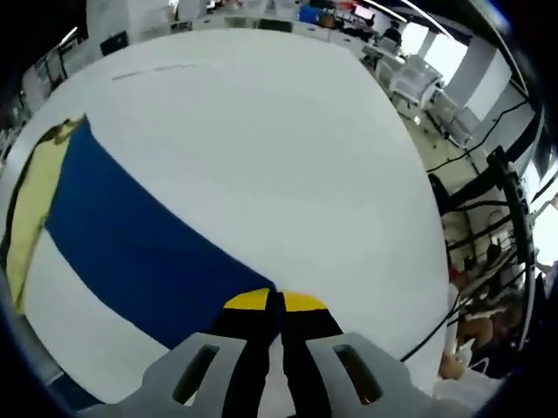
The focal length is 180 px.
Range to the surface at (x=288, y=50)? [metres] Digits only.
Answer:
0.374
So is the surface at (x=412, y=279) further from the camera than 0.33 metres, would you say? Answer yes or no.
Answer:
no
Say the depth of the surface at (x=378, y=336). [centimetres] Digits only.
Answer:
11.3
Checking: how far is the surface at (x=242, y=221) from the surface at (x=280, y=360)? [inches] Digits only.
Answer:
4.4
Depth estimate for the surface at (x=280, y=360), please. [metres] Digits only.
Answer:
0.100
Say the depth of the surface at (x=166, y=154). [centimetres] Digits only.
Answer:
16.2
